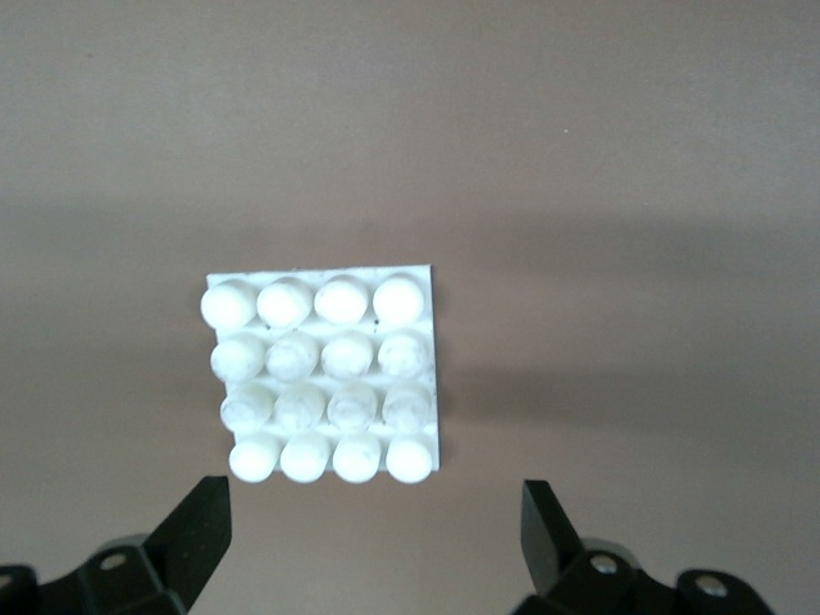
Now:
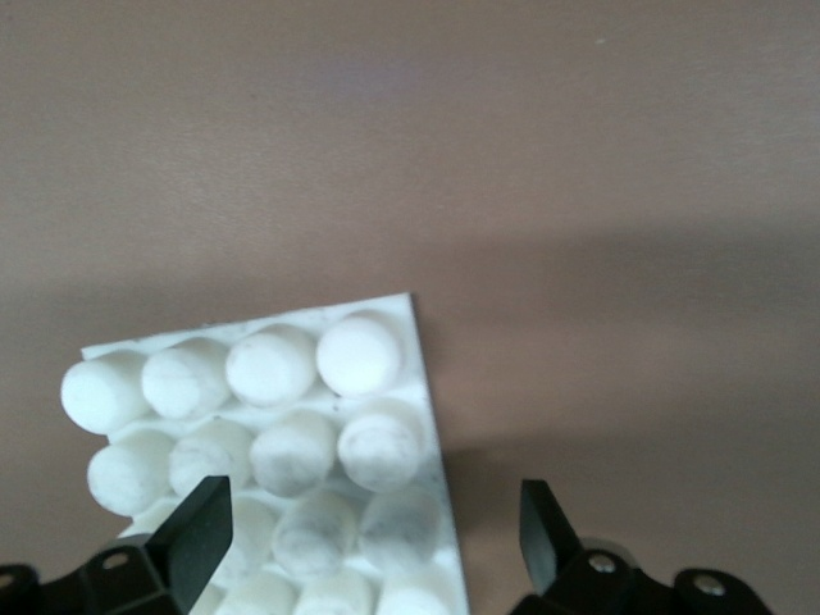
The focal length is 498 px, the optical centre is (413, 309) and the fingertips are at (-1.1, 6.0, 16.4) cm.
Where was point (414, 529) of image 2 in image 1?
[418, 406]
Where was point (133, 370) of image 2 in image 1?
[249, 294]
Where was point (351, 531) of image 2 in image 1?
[376, 406]
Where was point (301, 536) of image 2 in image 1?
[348, 405]
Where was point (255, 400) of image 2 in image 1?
[331, 320]
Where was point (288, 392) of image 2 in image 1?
[353, 318]
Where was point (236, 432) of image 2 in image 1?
[311, 339]
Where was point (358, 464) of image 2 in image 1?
[390, 365]
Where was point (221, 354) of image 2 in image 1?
[308, 289]
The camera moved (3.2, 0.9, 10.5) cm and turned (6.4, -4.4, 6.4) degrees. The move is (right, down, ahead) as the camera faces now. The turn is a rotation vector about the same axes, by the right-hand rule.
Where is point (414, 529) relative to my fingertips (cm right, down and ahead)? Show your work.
In image 1: (418, 406)
Lens distortion: small
With the camera's turn undone = (418, 406) rotated by (-6.4, 4.4, -6.4) degrees = (471, 462)
Shift in y = 462 − 529 = -67 px
Pixels from centre = 462 − 309 = 153 px
Depth = (focal length × move down − pixels from centre × move ahead) / shift = (498 × 0.9 − 153 × 10.5) / (-67) = (448.2 − 1606.5) / (-67) = -1158.3 / (-67) = 17.3 cm
Right of the camera = (x − centre x) × depth / focal length = (414 − 413) × 17.3 / 498 = 0.0 cm
Down from the camera = (y − centre y) × depth / focal length = (529 − 309) × 17.3 / 498 = 7.6 cm
Offset = (right, down, depth) − fingertips = (0.0, 7.6, 17.3) − (-1.1, 6.0, 16.4) = (1.1, 1.6, 0.9) cm
Would closing now pinch that exact spot? no
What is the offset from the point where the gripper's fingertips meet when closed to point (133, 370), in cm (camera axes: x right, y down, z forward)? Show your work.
In image 1: (249, 294)
Lens distortion: small
With the camera's turn undone = (249, 294) rotated by (-6.4, 4.4, -6.4) degrees = (292, 365)
Shift in x = 292 − 133 = 159 px
Pixels from centre = 292 − 413 = -121 px
Depth = (focal length × move right − pixels from centre × move ahead) / shift = (498 × 3.2 − (-121) × 10.5) / 159 = (1593.6 − (-1270.5)) / 159 = 2864.1 / 159 = 18.0 cm
Right of the camera = (x − centre x) × depth / focal length = (133 − 413) × 18.0 / 498 = -10.1 cm
Down from the camera = (y − centre y) × depth / focal length = (370 − 309) × 18.0 / 498 = 2.2 cm
Offset = (right, down, depth) − fingertips = (-10.1, 2.2, 18.0) − (-1.1, 6.0, 16.4) = (-9.0, -3.8, 1.6) cm
Would closing now pinch that exact spot? no
